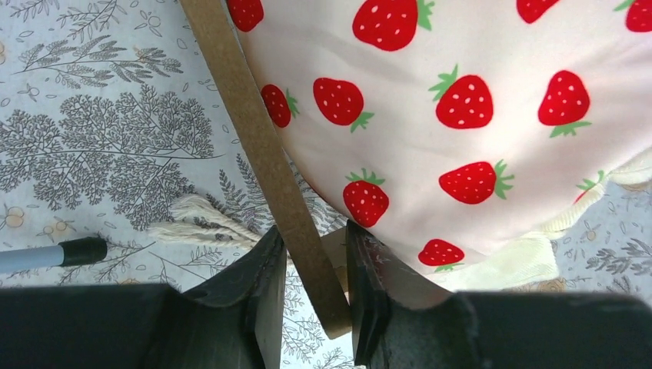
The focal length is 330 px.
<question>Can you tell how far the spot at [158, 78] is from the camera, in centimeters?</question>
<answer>Approximately 24.3 cm.</answer>
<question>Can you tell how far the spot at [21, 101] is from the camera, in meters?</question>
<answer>Approximately 0.231 m.</answer>
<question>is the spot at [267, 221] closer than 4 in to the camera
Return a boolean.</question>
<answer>False</answer>
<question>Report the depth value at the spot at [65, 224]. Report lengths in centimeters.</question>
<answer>Approximately 23.9 cm.</answer>
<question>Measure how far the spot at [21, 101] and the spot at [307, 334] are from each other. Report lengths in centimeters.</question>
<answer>Approximately 27.2 cm.</answer>
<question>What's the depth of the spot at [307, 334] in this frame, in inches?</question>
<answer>Approximately 10.7 in.</answer>
